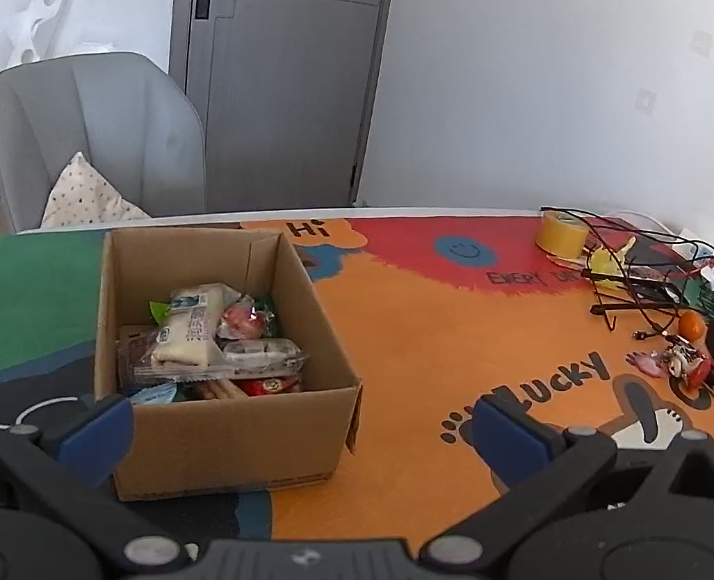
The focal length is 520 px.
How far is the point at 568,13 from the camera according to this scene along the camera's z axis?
1124mm

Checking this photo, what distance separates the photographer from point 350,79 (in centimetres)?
210.1

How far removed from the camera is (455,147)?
166.9 cm

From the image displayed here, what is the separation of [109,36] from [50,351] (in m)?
1.688

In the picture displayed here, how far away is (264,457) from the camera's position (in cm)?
30.6

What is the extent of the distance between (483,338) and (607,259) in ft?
0.998

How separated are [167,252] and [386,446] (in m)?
0.244

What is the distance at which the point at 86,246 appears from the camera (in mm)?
559

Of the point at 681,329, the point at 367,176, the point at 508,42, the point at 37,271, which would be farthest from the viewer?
the point at 367,176

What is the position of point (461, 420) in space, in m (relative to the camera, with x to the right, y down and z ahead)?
(0.093, 0.113, 0.437)

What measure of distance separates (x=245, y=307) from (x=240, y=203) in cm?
192.7

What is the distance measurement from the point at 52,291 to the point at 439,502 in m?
0.425

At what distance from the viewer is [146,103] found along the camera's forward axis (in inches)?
37.81

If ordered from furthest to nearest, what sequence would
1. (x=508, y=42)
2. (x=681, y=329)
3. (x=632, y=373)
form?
1. (x=508, y=42)
2. (x=681, y=329)
3. (x=632, y=373)

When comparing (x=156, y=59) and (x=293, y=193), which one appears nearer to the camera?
(x=156, y=59)

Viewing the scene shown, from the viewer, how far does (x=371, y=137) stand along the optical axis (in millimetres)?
2223

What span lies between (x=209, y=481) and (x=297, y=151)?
2.038 metres

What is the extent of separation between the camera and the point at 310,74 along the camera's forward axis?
202.3cm

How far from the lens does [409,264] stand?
0.660 metres

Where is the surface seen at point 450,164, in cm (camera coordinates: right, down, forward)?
(32.1, -42.2, 170.6)

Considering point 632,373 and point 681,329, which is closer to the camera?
point 632,373

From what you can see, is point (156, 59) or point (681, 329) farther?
point (156, 59)

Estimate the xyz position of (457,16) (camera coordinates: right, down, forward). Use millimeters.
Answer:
(358, -915, 1553)
